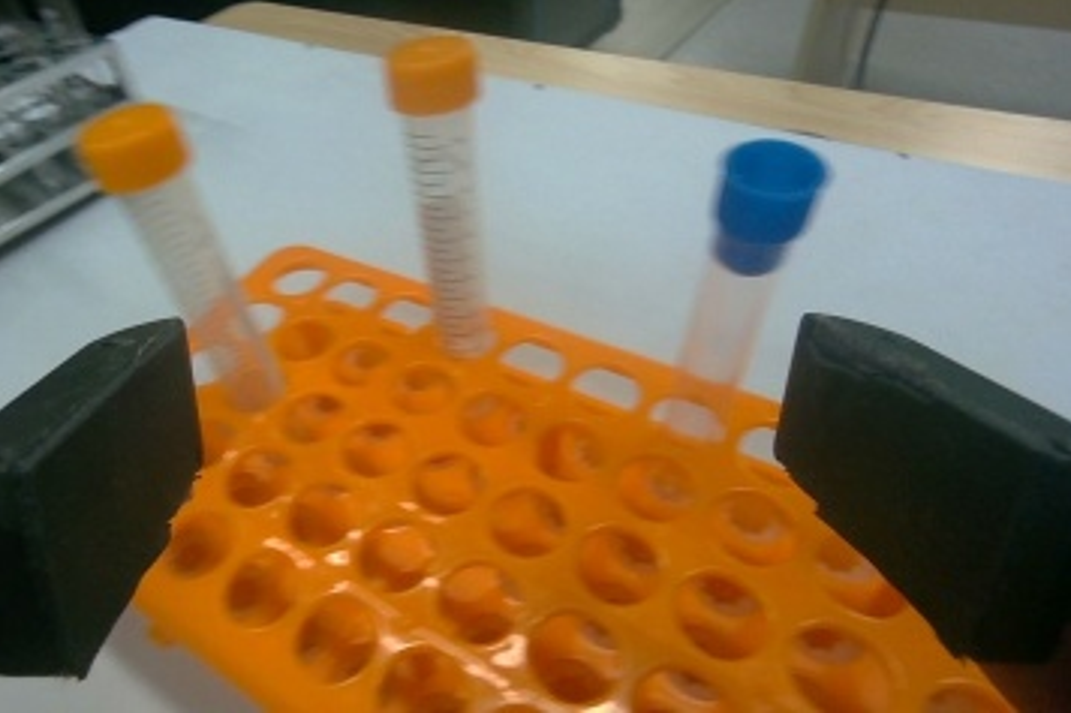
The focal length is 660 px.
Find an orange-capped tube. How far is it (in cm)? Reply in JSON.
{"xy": [431, 64], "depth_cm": 13.9}
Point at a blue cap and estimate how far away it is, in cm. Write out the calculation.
Location: (777, 172)
Endpoints: (730, 266), (787, 143)
Size in the image = sqrt((787 - 730)^2 + (266 - 143)^2) = 136 px
Physical size: about 2.2 cm
Distance = focal length * physical size / size in the image = 660 * 2.2 / 136 = 10.7 cm
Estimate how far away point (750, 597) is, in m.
0.136
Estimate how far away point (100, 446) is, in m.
0.070
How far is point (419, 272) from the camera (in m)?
0.298
